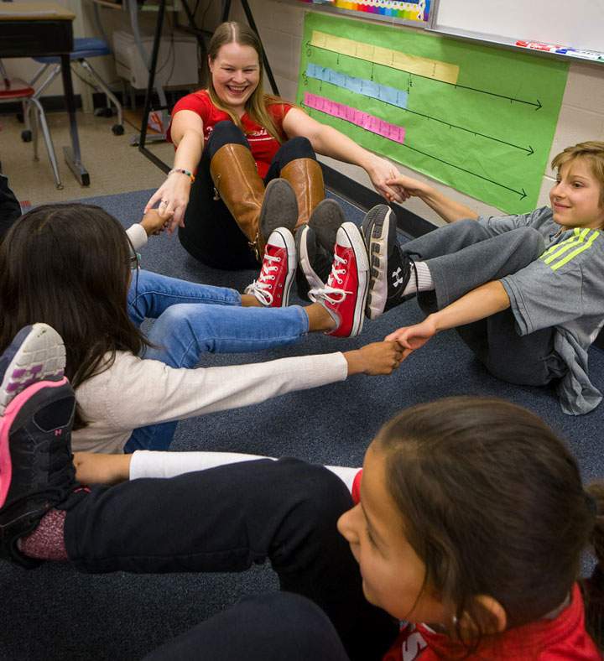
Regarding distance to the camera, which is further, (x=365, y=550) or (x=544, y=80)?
(x=544, y=80)

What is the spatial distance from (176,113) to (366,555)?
1.78 meters

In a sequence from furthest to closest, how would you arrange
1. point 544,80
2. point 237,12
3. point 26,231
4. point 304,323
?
1. point 237,12
2. point 544,80
3. point 304,323
4. point 26,231

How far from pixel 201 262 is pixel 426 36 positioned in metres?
1.21

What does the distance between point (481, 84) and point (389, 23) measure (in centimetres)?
59

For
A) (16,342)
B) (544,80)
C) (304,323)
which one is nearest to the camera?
(16,342)

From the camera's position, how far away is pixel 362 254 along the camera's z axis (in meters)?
1.46

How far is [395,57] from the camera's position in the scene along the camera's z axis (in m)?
2.48

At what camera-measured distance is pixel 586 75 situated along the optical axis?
69.4 inches

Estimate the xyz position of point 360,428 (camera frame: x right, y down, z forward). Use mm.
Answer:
(144, 242, 1491)

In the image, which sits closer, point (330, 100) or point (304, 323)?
point (304, 323)

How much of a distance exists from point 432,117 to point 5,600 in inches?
83.5

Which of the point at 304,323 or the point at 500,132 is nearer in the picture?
the point at 304,323

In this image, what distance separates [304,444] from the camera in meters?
1.44

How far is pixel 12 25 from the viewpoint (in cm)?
260

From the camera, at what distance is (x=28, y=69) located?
3.97 meters

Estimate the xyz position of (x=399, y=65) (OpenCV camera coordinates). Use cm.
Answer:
(40, -108, 247)

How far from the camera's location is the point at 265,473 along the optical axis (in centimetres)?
83

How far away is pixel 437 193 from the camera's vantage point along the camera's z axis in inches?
70.9

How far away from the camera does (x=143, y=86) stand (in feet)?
12.6

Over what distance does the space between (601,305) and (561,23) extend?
0.90 meters

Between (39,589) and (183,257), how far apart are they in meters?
1.43

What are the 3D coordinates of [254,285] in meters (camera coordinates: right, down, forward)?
(-0.13, -0.12, 1.63)
